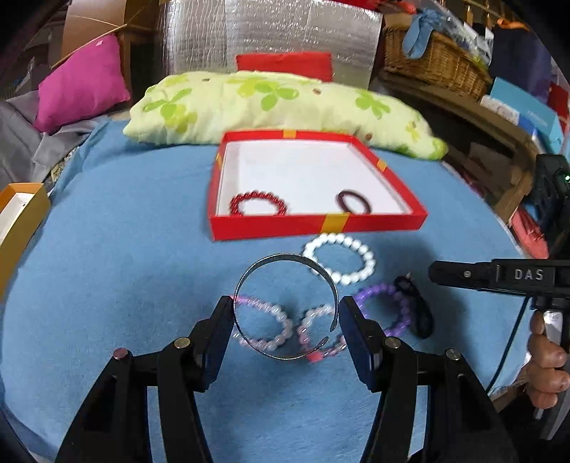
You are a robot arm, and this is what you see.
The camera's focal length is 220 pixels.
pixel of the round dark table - No round dark table visible
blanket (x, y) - (125, 232)
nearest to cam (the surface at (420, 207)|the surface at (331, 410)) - The surface at (331, 410)
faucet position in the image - No faucet visible
